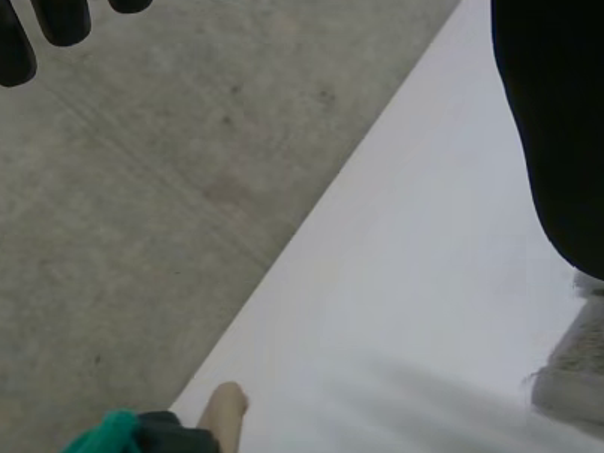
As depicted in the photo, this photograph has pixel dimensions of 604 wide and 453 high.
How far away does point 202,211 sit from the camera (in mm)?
679

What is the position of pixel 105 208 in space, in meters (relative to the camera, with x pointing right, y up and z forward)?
(-0.218, 0.020, 0.631)

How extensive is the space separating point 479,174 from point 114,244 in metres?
0.385

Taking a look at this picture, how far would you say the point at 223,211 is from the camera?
69.1 centimetres

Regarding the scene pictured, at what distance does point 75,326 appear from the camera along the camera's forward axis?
2.019 ft

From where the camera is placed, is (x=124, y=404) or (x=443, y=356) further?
(x=124, y=404)

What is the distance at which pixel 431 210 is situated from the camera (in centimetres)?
49.8

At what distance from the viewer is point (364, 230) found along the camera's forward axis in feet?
1.880

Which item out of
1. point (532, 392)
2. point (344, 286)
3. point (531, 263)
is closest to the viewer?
point (532, 392)

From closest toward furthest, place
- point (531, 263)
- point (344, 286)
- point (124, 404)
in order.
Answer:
point (531, 263) → point (344, 286) → point (124, 404)

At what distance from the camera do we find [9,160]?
0.588 meters

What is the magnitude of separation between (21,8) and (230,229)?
336 millimetres

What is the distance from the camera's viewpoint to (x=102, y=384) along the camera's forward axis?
0.627 meters

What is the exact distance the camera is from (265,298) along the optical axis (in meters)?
0.659

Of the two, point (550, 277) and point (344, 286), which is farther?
point (344, 286)

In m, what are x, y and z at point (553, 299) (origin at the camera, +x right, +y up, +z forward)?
(0.135, -0.040, 0.333)

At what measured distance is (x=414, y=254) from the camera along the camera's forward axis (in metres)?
0.471

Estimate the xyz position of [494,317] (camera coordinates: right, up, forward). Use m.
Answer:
(0.111, -0.053, 0.357)

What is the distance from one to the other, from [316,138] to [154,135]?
205 millimetres

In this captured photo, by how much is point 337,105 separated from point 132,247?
1.039ft

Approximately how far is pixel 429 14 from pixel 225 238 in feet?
1.405

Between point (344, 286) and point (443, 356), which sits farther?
point (344, 286)

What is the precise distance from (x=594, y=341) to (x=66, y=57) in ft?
1.850
